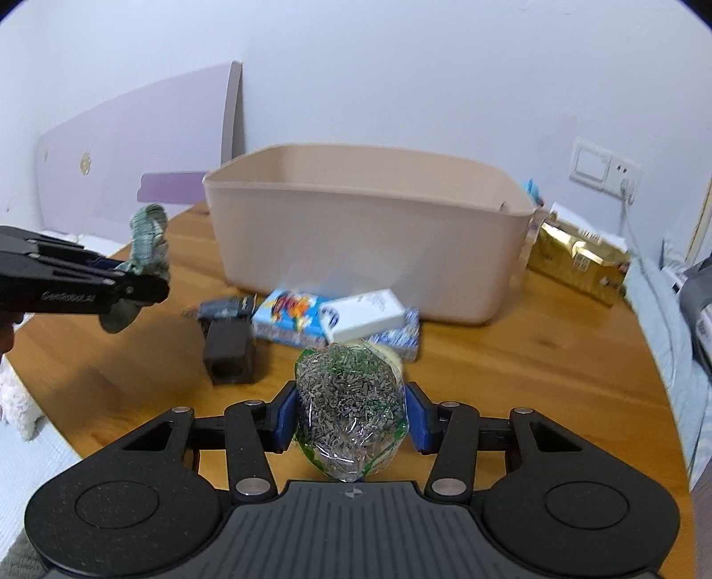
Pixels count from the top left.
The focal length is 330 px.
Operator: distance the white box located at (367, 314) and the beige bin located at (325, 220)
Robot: 7.7 centimeters
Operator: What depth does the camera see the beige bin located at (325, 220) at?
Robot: 24.0 centimeters
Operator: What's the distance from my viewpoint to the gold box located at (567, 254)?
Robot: 34.4 centimeters
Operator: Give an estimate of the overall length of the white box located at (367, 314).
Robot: 6.3 centimeters
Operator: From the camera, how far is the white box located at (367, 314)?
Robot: 24.7 centimeters
